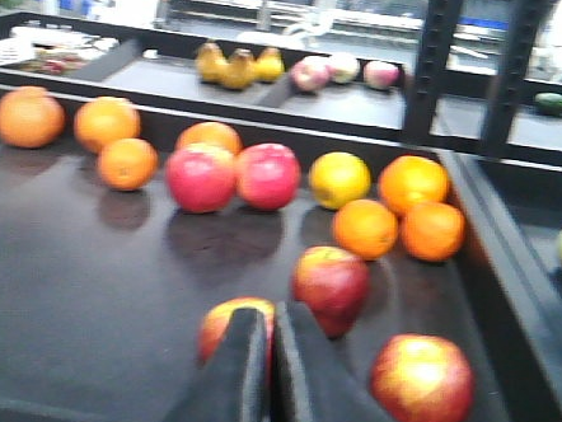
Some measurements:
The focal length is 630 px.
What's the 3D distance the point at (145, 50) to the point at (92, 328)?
138 centimetres
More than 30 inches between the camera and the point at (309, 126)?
yes
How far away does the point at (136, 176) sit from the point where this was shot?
87 centimetres
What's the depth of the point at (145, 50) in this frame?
181 centimetres
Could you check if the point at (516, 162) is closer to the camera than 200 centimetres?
yes
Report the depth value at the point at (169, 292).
65 centimetres
